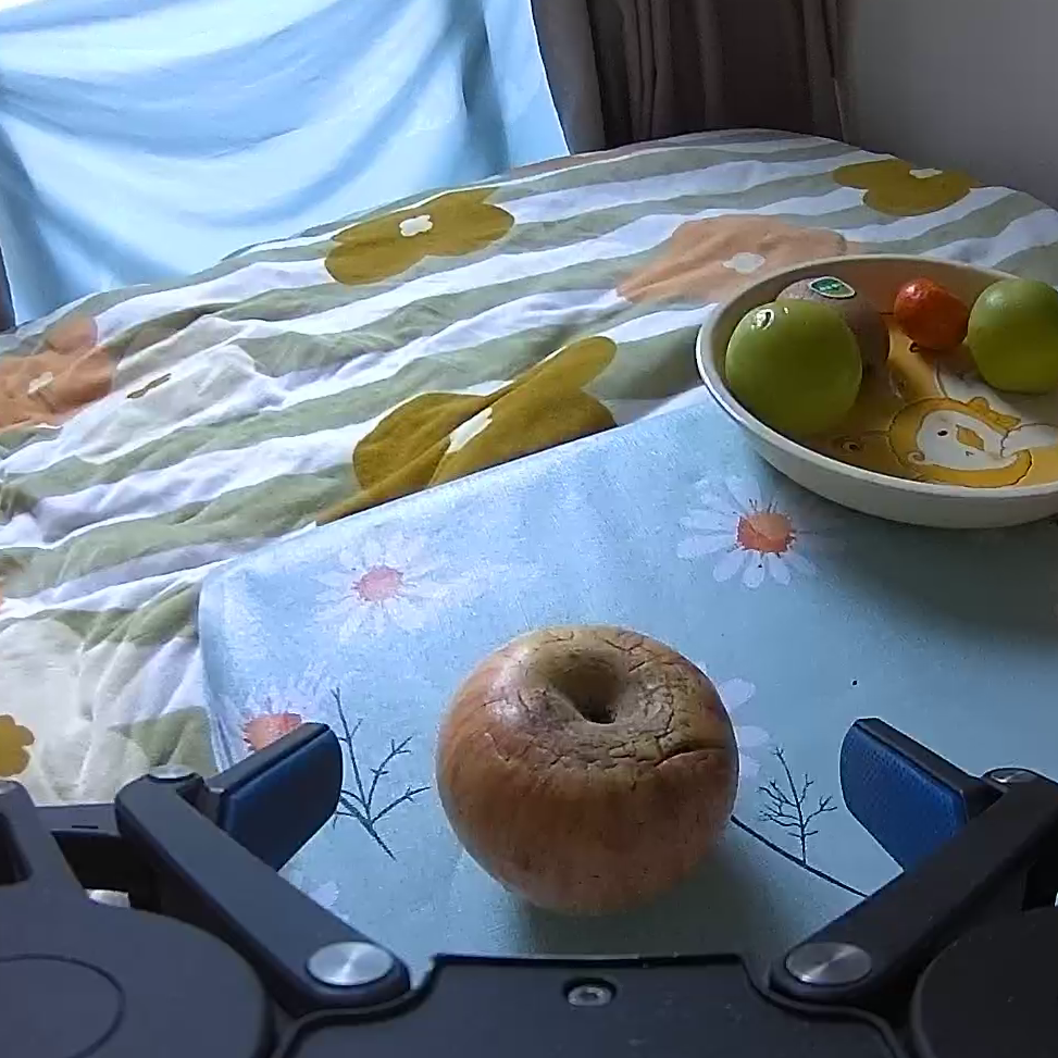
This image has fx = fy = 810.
Width-wise, the wrinkled apple at pixel (587, 768) comes in at 68 mm.
